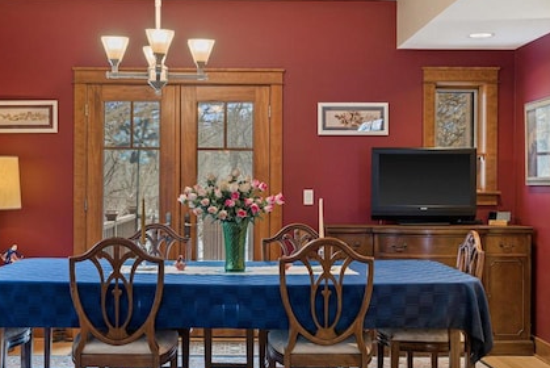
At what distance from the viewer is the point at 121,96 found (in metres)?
5.67

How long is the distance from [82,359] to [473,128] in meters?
3.96

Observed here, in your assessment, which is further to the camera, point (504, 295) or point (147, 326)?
point (504, 295)

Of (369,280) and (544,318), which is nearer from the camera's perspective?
(369,280)

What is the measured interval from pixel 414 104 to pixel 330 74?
2.45 ft

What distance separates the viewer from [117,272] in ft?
10.8

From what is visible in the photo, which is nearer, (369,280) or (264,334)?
(369,280)

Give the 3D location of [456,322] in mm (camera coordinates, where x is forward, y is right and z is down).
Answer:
(3545, 910, 697)

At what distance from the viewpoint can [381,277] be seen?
3.68 meters

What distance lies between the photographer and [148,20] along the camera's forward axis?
18.7ft

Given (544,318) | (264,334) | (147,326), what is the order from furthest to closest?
(544,318) → (264,334) → (147,326)

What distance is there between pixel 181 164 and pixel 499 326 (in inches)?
110

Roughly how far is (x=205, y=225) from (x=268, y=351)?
218 cm

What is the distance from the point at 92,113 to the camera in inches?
223

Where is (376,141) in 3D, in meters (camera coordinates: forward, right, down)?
(5.84, 0.84, -0.36)

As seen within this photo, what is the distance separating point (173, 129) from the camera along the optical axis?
224 inches

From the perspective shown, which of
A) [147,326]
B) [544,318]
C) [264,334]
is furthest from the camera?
[544,318]

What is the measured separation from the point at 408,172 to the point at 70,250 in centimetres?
285

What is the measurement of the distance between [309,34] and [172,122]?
135 centimetres

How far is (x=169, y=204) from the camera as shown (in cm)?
569

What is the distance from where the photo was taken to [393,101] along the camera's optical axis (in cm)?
585

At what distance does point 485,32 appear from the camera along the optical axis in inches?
204

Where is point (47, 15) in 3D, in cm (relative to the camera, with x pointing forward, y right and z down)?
(565, -188, -140)
